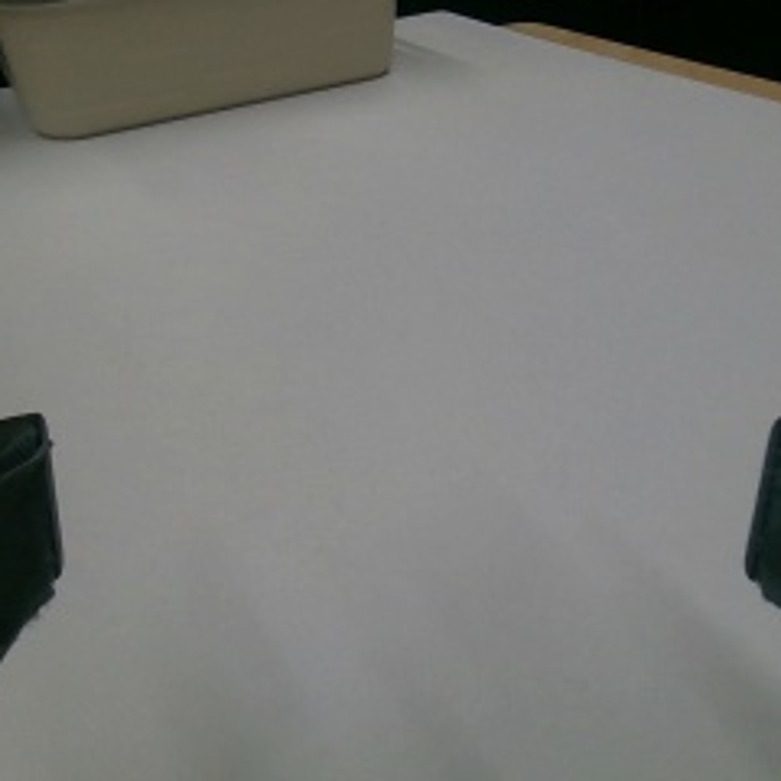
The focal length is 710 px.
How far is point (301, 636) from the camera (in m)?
0.157
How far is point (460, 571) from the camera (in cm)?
16.8
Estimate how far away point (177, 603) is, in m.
0.165
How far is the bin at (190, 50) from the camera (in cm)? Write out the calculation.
Actual span ≈ 23.9 cm
Edge pixels: (4, 69), (385, 69)
Span in pixels = 385 − 4 = 381 px
Depth = focal length × actual span / span in pixels = 710 × 23.9 / 381 = 44.5 cm
